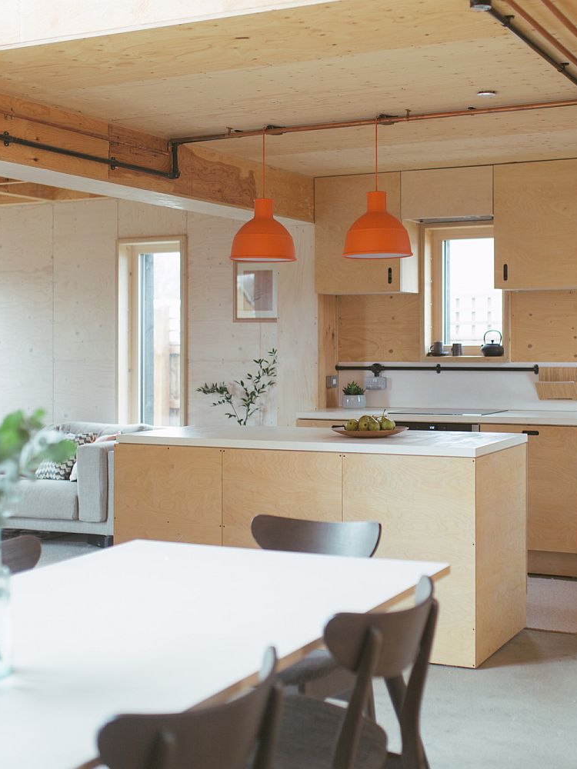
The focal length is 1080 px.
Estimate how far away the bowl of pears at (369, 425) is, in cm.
489.1
